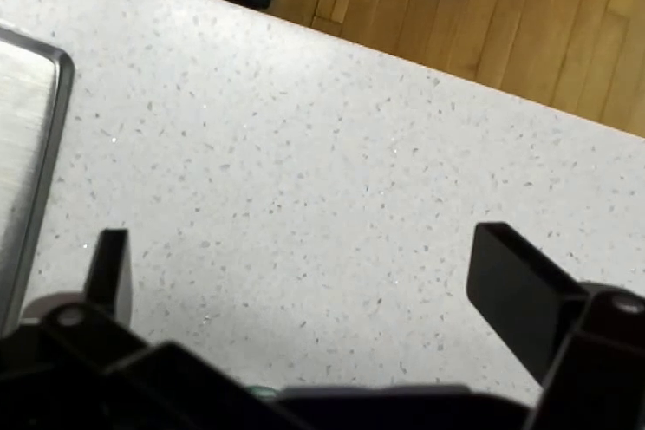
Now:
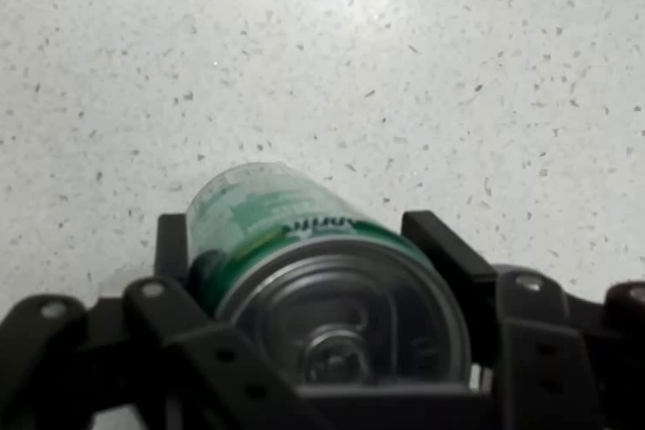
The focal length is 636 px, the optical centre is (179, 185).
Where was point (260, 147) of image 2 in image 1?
hidden
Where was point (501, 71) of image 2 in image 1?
[373, 285]
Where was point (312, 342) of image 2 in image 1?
out of view
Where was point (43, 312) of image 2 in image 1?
on the gripper
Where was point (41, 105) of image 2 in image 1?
hidden
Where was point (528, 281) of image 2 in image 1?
on the gripper
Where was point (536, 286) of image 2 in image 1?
on the gripper
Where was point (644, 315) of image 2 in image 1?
on the gripper
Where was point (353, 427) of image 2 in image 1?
on the gripper
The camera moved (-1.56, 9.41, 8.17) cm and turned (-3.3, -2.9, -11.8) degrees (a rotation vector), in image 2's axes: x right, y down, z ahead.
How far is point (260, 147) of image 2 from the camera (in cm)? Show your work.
Same point in image 1: hidden, so can't triangulate
Depth by eye ~ 22.9 cm
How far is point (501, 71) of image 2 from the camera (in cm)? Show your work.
Same point in image 1: (373, 285)
Lens distortion: small
With the camera's turn undone = (373, 285) rotated by (3.3, 2.9, 11.8) degrees = (385, 290)
Disparity in y = 290 - 71 = 219 px
Pixels from centre = 290 - 185 = 105 px
Depth = (focal length * move down - pixels from centre * move ahead) / disparity = (636 * 9.41 - 105 * 8.17) / 219 = (5984.76 - 857.85) / 219 = 5126.91 / 219 = 23.4 cm
